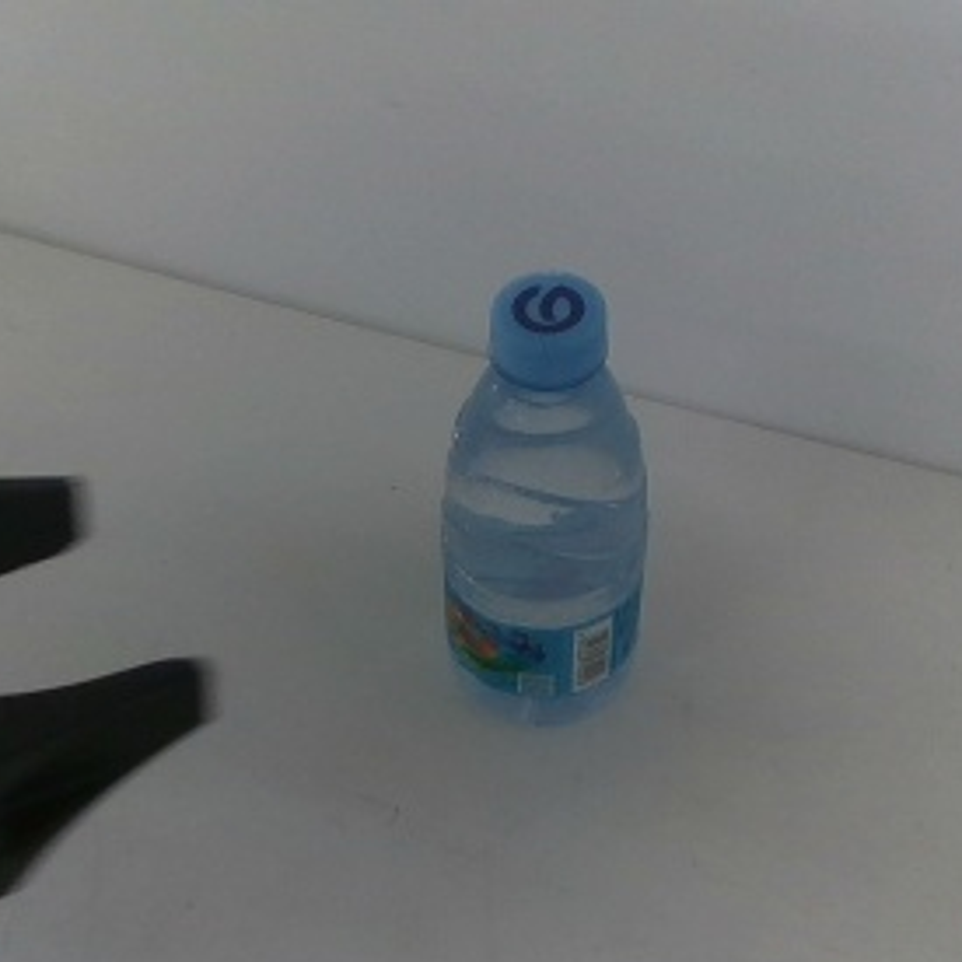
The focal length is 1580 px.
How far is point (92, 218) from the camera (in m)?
0.688
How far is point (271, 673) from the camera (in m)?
0.560
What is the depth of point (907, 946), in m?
0.485
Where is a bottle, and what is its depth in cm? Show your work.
Location: (543, 512)
Edges: (446, 498), (645, 498)
Size in the image = 645 - 446 = 199 px
Physical size ≈ 5.8 cm
Depth = focal length · physical size / size in the image = 1580 · 5.8 / 199 = 46.1 cm
